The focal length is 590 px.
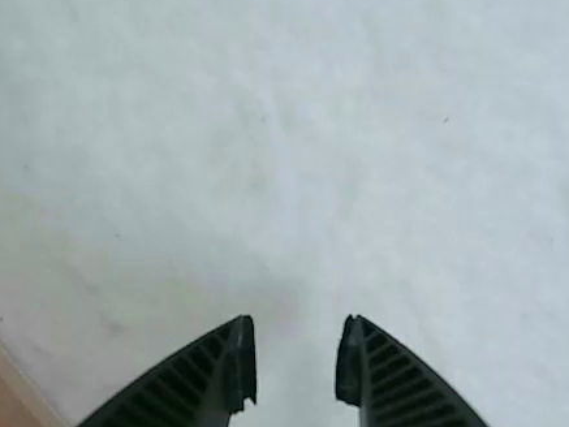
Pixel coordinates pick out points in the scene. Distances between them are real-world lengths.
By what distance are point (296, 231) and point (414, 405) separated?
2.12 inches

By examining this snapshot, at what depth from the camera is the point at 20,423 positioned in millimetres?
136

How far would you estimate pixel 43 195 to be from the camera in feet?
0.448

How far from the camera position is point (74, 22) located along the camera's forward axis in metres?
0.133

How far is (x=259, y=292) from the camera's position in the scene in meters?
0.140

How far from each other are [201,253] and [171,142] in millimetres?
26

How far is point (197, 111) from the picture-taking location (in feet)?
0.443

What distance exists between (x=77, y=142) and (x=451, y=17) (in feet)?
0.290

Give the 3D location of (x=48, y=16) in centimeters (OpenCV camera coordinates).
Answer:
(-5.2, -4.3, 13.3)

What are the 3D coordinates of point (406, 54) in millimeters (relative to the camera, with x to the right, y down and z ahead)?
(27, -36, 134)

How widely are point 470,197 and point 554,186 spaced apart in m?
0.019

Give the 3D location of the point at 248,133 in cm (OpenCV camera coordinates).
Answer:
(-0.8, -1.8, 13.6)

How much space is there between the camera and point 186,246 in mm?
138

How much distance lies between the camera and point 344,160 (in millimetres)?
137

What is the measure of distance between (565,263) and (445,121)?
0.147ft

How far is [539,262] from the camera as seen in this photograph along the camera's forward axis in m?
0.140

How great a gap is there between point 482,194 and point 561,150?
0.067 feet

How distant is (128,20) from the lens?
0.436 ft
